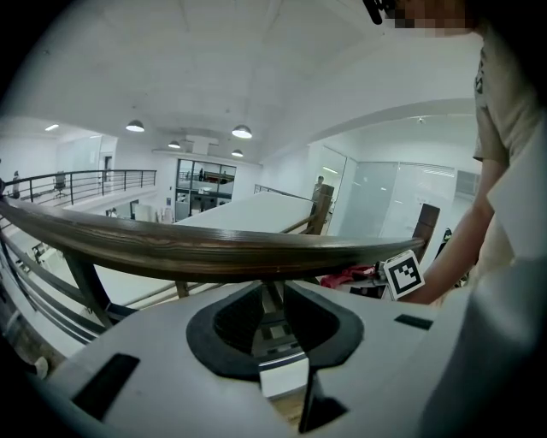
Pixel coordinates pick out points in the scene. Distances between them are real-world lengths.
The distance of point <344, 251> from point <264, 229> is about 171cm.
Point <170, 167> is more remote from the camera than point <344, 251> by 560cm.
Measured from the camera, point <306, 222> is 207cm away.
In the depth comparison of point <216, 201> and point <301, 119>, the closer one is point <301, 119>.
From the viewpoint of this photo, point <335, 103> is 157cm away.
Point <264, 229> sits 193cm from the camera.
